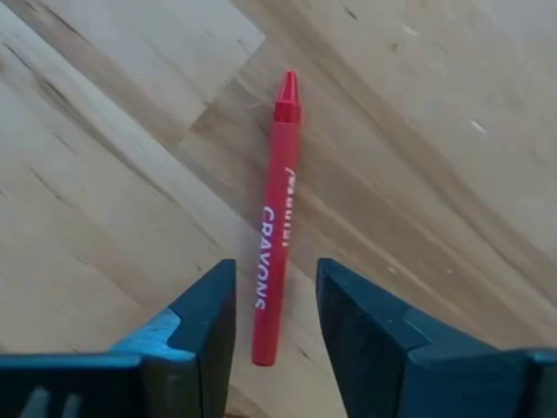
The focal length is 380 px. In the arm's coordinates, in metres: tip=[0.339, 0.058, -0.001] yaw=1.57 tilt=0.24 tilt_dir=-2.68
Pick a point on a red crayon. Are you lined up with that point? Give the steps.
Red crayon: at (270, 237)
Where the gripper would land: (281, 270)
Offset right in the picture ≈ -0.003 m
Offset up in the picture ≈ 0.010 m
Picture right, in the arm's axes = (cos(yaw), sin(yaw)) = (cos(1.57), sin(1.57)) = (0.001, 1.000)
Picture up, in the arm's axes = (-sin(yaw), cos(yaw)) = (-1.000, 0.001)
Move = offset right × picture right + offset up × picture up = -0.003 × (0.001, 1.000) + 0.010 × (-1.000, 0.001) = (-0.010, -0.003) m
Target = tip + move = (0.339, 0.058) + (-0.010, -0.003) = (0.329, 0.055) m
Distance to move = √((-0.010)² + (-0.003)²) = 0.010 m
Lined up (within 0.02 m)? 0.010 < 0.02, so yes
